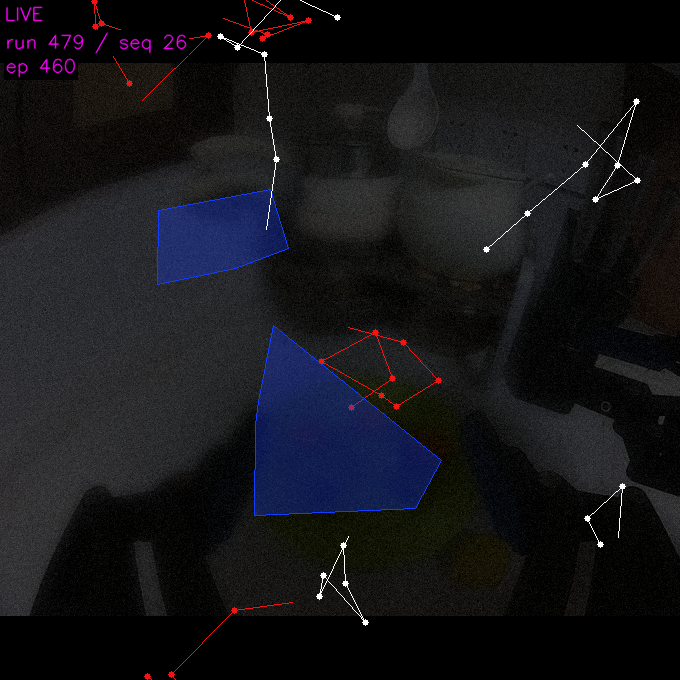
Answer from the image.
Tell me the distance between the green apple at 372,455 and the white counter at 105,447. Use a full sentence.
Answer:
The vector from the green apple at 372,455 to the white counter at 105,447 has a length of 317 mm.
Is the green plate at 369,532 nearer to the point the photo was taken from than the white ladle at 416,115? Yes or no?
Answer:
yes
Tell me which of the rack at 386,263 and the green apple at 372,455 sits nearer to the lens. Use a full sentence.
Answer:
Checking the rack at 386,263 against the green apple at 372,455, the one with less depth is the green apple.
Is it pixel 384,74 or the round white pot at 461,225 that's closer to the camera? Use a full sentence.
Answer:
Comparing pixel 384,74 with the round white pot at 461,225, the nearer to the camera is the round white pot at 461,225.
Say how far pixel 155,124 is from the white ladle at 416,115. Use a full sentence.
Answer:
The estimated distance from the white ladle at 416,115 to pixel 155,124 is 368 mm.
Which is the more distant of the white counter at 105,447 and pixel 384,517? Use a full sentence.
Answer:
Given the white counter at 105,447 and pixel 384,517, the farther one from the lens is the white counter at 105,447.
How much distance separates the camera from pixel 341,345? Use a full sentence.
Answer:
Pixel 341,345 is at a depth of 460 mm.
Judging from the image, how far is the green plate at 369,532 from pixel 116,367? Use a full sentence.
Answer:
The green plate at 369,532 and pixel 116,367 sit about 368 mm from each other.
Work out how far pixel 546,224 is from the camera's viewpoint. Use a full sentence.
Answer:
Seen from the camera, pixel 546,224 lies at a depth of 400 mm.
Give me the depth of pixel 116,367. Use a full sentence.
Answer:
From the viewpoint of this photo, pixel 116,367 is 363 mm away.
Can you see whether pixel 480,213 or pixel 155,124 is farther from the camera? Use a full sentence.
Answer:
From the camera's viewpoint, the farther of pixel 480,213 and pixel 155,124 is pixel 155,124.
